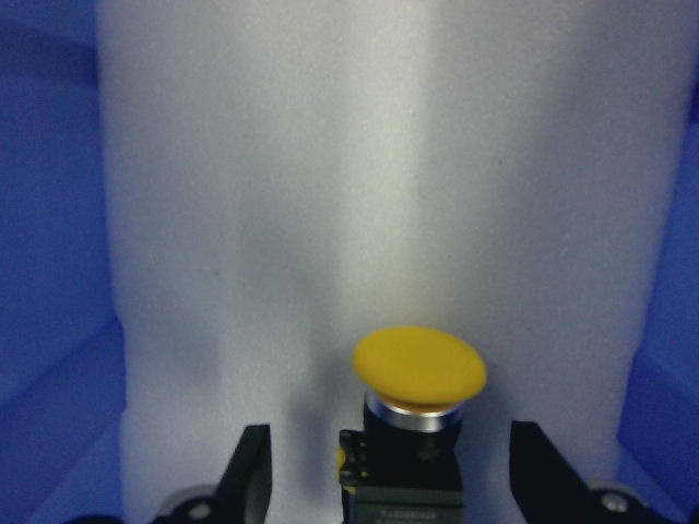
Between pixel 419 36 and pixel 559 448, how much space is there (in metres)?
0.12

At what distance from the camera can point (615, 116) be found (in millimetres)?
151

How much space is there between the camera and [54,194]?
0.13 metres

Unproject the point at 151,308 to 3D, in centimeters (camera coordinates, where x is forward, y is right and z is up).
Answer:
(16.6, -6.5, -1.5)

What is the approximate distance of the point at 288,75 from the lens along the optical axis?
0.15 m

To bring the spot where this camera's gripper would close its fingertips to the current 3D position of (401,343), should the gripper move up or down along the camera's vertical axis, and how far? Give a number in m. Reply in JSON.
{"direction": "up", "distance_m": 0.032}

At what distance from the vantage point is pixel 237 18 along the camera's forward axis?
0.479 ft

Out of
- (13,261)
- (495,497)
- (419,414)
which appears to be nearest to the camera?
(13,261)

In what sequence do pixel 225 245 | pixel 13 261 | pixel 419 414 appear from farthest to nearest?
pixel 225 245 → pixel 419 414 → pixel 13 261

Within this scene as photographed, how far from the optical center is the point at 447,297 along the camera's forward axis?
6.48 inches

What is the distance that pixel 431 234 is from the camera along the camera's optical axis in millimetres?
160

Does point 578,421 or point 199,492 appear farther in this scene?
point 578,421

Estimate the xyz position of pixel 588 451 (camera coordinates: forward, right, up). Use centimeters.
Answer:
(17.6, 8.2, -6.6)

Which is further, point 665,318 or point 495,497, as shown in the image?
point 495,497

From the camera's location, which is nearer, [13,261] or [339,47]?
[13,261]

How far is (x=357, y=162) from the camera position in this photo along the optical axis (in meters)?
0.15

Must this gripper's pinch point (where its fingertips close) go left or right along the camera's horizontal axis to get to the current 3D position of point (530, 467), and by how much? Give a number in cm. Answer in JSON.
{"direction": "right", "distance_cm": 3.7}

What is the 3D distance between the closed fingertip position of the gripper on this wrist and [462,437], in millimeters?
31

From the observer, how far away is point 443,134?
15.3 cm

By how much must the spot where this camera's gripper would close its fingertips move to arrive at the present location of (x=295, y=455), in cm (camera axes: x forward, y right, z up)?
(1.8, -3.2, -1.1)

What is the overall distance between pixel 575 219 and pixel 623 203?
15mm

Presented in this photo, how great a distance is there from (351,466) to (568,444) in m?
0.06

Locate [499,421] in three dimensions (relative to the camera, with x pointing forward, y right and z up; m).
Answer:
(0.174, 0.051, -0.055)

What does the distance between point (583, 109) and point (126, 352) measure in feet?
0.54

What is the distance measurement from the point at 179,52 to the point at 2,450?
0.11 metres

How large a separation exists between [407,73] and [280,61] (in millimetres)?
38

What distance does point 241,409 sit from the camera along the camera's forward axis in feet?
0.57
